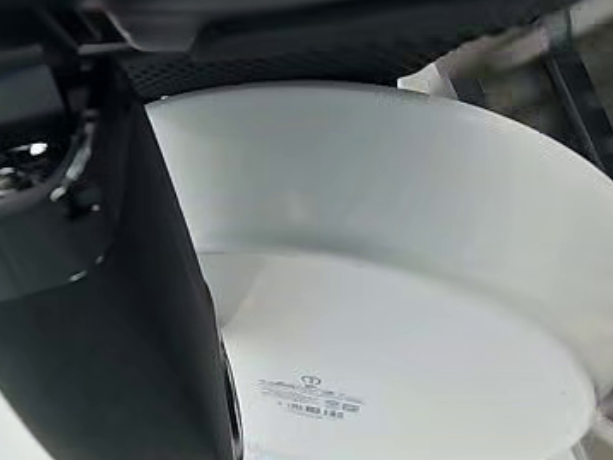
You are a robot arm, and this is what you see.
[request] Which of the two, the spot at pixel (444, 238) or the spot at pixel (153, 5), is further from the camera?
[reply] spot at pixel (444, 238)
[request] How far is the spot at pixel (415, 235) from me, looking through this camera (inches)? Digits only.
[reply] 4.4
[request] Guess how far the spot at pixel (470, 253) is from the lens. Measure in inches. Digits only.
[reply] 4.5
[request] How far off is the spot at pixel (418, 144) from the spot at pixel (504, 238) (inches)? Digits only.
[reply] 1.1
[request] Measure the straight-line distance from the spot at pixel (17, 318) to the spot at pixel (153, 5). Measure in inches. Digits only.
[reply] 1.5
